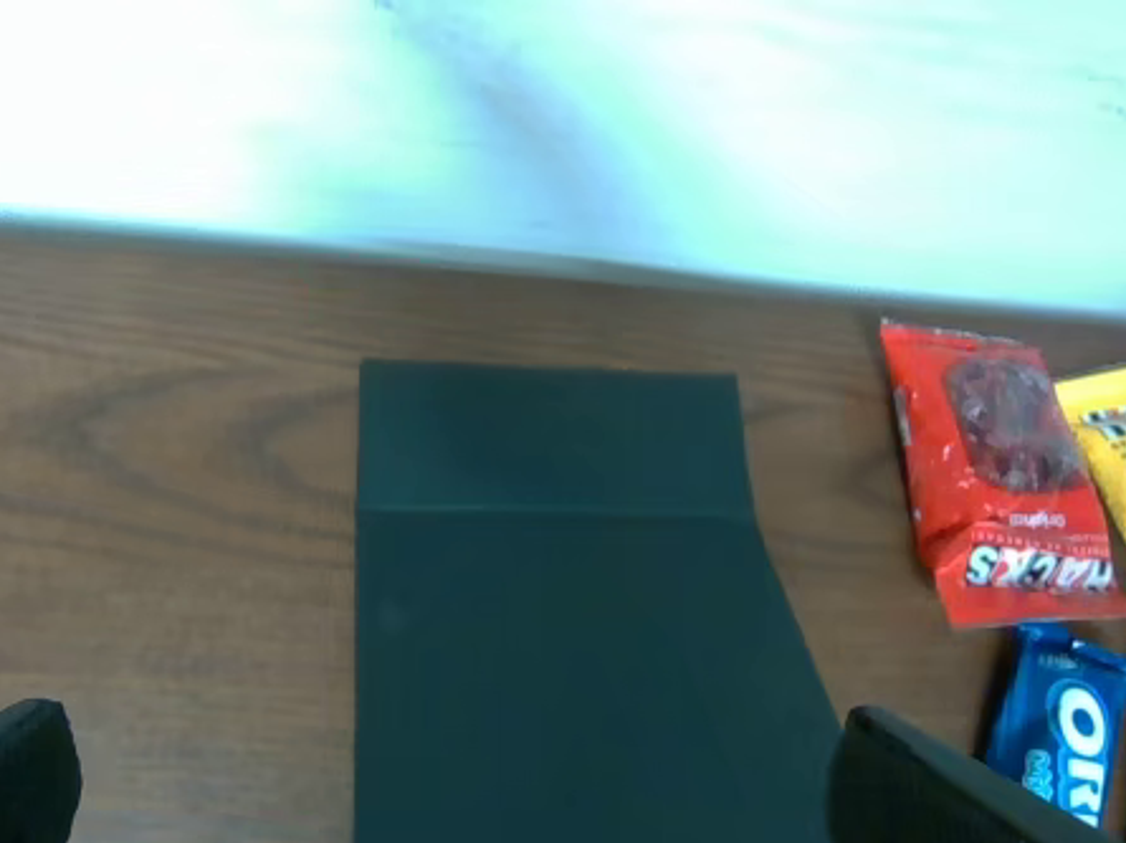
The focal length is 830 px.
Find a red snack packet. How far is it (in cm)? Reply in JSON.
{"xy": [1010, 527], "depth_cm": 39.9}
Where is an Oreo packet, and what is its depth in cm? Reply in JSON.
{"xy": [1079, 682], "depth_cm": 38.0}
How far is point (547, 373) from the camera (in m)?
0.427
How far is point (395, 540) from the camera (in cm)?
38.1
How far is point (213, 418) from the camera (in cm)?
39.6
